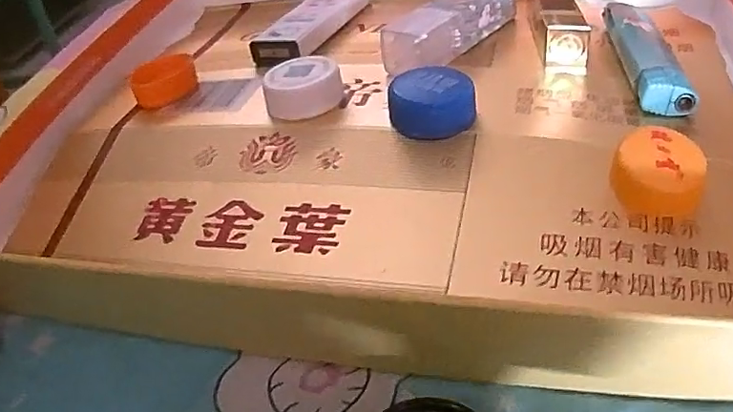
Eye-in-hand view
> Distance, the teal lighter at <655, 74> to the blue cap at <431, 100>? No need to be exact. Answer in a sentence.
Measured point to point, the teal lighter at <655, 74> and the blue cap at <431, 100> are 8cm apart.
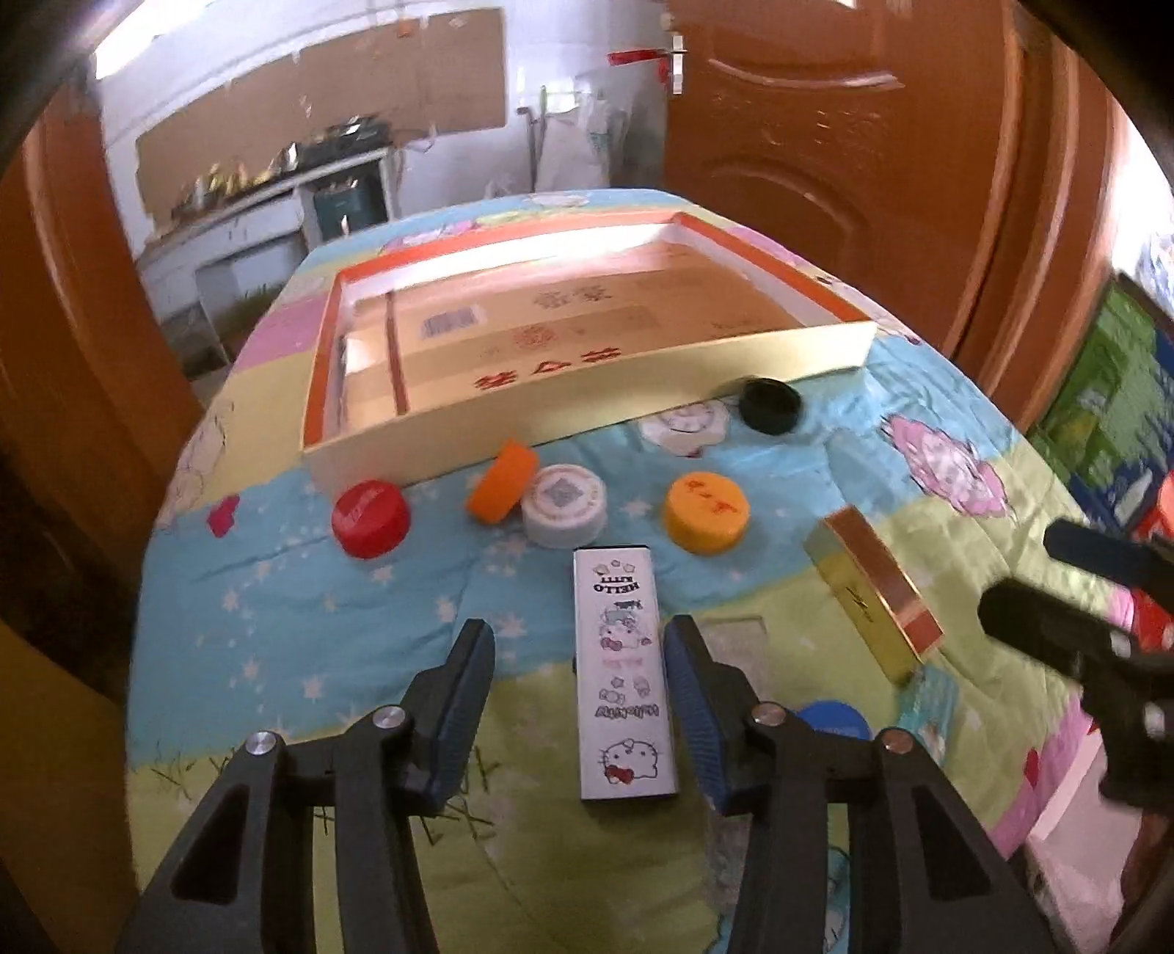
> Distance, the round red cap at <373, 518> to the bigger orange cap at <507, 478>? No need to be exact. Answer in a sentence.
Measured point to point, the round red cap at <373, 518> and the bigger orange cap at <507, 478> are 5cm apart.
